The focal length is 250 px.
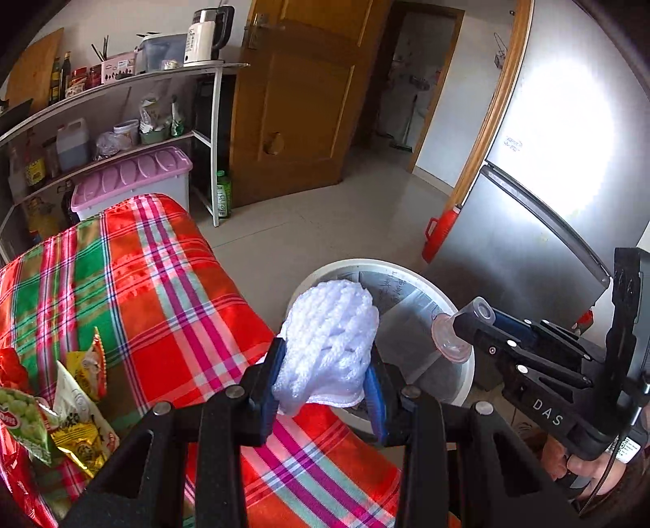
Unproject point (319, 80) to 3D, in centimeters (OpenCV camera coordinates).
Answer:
(-0.6, -97.7, 93.9)

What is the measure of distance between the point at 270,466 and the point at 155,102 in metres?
1.14

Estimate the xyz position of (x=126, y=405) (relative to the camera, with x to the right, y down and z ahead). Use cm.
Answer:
(-13.7, 8.9, 11.9)

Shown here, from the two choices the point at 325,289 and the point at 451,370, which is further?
the point at 451,370

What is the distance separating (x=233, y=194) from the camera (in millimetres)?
1118

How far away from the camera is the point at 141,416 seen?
118mm

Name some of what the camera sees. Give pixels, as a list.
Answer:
- foam net (329,345)

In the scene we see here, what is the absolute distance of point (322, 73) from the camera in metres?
0.91

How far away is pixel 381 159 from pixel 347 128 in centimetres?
124.0

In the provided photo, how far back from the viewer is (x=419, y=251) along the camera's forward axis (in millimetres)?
1269

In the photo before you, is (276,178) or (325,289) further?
(276,178)

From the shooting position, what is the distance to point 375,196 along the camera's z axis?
63.68 inches

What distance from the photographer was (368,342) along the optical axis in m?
0.10

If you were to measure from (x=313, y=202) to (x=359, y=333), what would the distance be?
135.4 centimetres

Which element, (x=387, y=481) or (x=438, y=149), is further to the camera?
(x=438, y=149)

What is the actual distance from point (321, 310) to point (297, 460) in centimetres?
10.3

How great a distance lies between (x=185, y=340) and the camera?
0.17m

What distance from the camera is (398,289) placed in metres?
0.36
